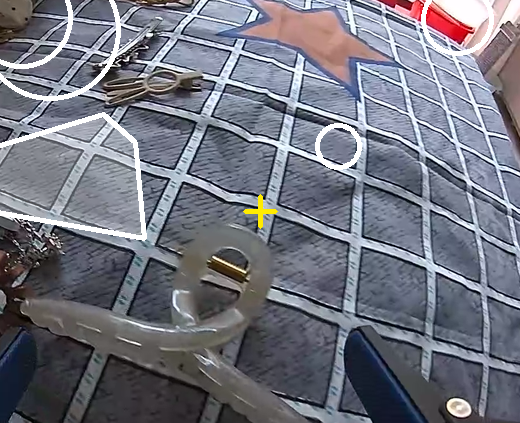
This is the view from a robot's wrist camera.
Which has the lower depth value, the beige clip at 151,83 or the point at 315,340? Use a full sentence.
Of the point at 315,340 and the beige clip at 151,83, the one nearer the lens is the point at 315,340.
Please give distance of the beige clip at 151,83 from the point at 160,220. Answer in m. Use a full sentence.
The 3D distance between the beige clip at 151,83 and the point at 160,220 comes to 0.090 m.
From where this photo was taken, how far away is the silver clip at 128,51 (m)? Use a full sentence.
The z-distance from the camera to the silver clip at 128,51 is 0.199 m.
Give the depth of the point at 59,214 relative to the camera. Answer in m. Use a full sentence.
The image puts the point at 59,214 at a depth of 0.136 m.
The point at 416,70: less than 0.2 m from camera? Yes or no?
no
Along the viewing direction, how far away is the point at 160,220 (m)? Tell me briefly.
The point at 160,220 sits 0.146 m from the camera.
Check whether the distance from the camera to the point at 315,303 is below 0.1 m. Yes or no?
no
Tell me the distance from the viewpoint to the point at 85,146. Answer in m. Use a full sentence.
Seen from the camera, the point at 85,146 lies at a depth of 0.157 m.
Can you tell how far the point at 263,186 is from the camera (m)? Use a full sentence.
The distance between the lens and the point at 263,186 is 0.168 m.
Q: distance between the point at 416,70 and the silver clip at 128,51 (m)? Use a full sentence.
The Euclidean distance from the point at 416,70 to the silver clip at 128,51 measures 0.239 m.
